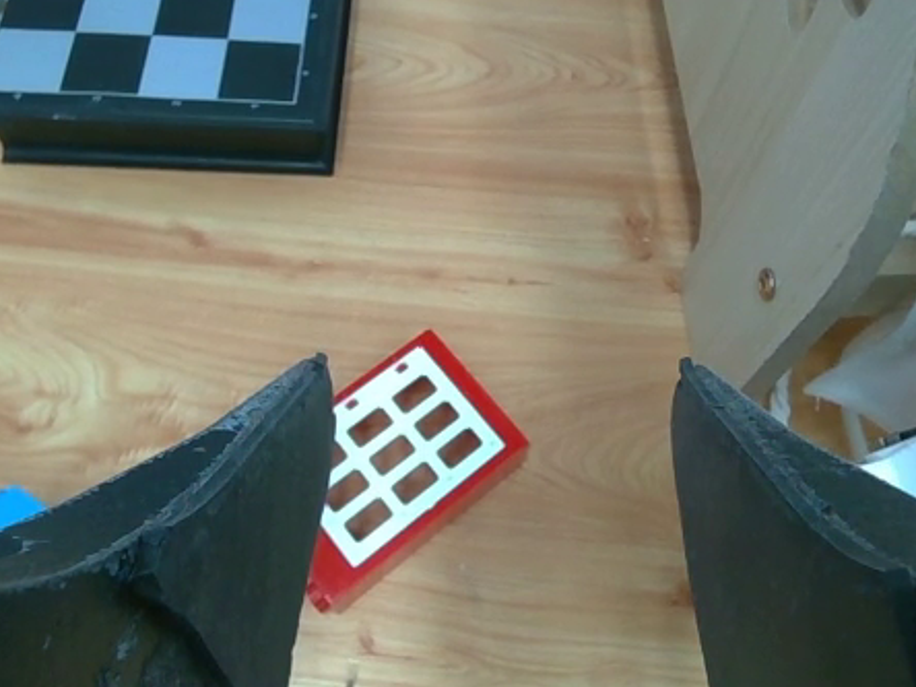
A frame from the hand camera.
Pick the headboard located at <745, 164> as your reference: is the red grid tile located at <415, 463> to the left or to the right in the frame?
Left.

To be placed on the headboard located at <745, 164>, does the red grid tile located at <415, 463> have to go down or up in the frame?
Up.

